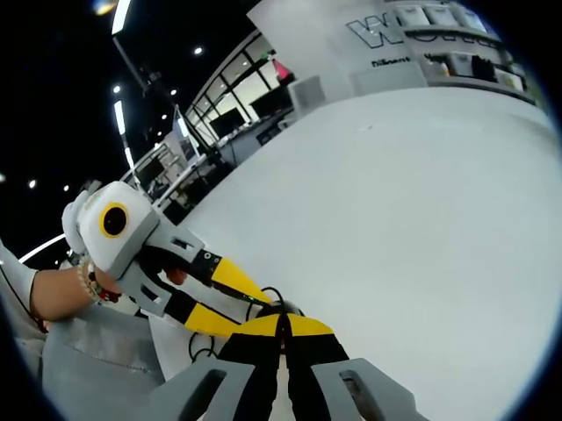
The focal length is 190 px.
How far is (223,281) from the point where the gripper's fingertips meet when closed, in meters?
0.051

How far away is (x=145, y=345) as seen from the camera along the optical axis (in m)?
0.203

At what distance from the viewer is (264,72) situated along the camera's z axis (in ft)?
8.628

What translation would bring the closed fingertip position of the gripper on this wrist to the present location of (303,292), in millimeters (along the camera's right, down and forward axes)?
(14, 0, 33)

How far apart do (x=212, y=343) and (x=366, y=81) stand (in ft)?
4.160

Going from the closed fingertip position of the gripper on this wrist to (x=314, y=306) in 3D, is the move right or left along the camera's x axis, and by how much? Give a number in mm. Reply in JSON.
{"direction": "right", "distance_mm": 22}

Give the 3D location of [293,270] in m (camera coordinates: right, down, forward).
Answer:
(0.011, 0.047, 0.183)

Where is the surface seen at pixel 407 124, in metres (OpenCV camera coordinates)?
(0.268, -0.217, 0.293)

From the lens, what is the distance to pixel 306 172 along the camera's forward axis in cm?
33.7

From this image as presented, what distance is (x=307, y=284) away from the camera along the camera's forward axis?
16.2 centimetres

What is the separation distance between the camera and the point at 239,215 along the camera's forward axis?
13.46 inches

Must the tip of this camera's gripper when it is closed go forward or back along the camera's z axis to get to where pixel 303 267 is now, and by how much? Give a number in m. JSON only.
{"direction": "forward", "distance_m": 0.054}

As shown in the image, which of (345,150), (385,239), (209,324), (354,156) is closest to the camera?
(209,324)

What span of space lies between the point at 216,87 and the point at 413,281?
489.9 cm

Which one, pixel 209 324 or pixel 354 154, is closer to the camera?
pixel 209 324

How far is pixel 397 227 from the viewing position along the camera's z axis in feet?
0.504

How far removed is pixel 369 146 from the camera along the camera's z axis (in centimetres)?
29.4

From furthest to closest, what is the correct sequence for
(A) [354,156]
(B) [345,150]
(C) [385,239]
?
(B) [345,150] → (A) [354,156] → (C) [385,239]

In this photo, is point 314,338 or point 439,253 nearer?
point 314,338

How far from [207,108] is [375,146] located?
17.006ft

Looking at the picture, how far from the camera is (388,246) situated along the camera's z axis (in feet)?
0.479

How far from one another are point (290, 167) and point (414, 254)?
319 mm

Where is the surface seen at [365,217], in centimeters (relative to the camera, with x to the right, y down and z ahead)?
(8.7, -0.6, 18.3)

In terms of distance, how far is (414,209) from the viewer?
0.510ft

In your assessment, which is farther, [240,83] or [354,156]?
[240,83]

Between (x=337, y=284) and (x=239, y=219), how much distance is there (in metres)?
0.230

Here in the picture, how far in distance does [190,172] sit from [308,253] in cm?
59.8
